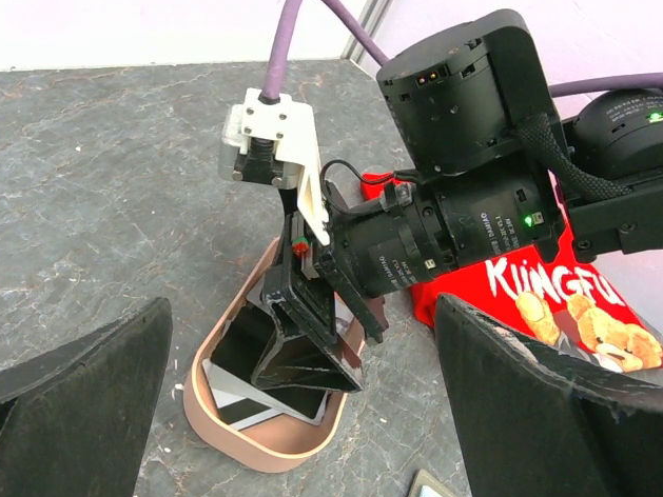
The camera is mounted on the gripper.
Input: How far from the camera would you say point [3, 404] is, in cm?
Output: Looks like 6.5 centimetres.
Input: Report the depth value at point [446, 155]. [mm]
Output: Depth: 223 millimetres.
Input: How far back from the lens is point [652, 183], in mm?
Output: Depth: 200 millimetres.
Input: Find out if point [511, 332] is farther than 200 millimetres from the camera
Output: No
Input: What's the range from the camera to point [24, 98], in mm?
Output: About 419 millimetres.
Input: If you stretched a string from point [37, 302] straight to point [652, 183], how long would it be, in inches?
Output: Estimated: 14.2 inches.
